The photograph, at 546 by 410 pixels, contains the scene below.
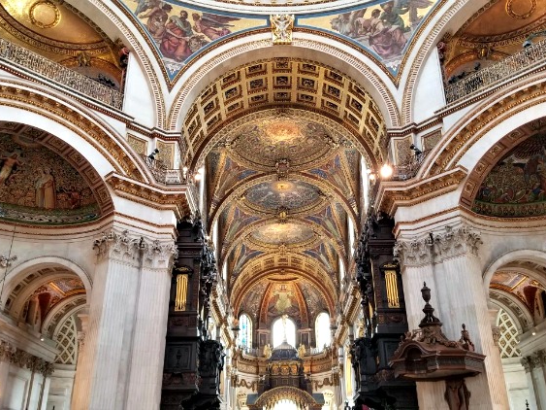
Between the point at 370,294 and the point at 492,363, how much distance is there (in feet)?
20.6

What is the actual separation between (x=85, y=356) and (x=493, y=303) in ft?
46.9

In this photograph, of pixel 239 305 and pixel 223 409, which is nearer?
pixel 223 409

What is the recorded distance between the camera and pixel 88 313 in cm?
1393

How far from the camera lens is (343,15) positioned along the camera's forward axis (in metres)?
18.8

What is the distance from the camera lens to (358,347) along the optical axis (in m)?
19.3

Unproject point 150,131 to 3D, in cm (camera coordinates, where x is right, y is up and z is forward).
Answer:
(-396, 238, 1668)

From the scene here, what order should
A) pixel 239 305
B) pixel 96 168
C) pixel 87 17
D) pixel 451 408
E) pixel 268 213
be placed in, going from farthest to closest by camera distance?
1. pixel 239 305
2. pixel 268 213
3. pixel 87 17
4. pixel 96 168
5. pixel 451 408

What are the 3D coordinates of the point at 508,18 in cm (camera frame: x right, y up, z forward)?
(810, 638, 1731)

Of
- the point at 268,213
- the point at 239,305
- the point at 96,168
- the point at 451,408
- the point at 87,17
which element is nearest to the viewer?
the point at 451,408

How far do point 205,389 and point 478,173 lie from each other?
1164cm

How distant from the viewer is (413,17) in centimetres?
1765

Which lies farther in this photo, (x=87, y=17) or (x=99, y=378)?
(x=87, y=17)

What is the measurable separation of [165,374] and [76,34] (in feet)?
39.4

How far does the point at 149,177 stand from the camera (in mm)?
15461

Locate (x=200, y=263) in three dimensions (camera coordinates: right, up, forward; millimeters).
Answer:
(-2461, -1990, 17388)

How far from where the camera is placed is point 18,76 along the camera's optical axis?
1381 centimetres

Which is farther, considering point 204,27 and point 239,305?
point 239,305

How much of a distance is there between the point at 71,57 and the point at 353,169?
13.9m

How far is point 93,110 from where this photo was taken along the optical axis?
15373mm

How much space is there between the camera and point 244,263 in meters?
37.5

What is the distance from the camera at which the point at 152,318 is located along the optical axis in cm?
1436

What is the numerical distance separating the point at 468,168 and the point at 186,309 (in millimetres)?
9657
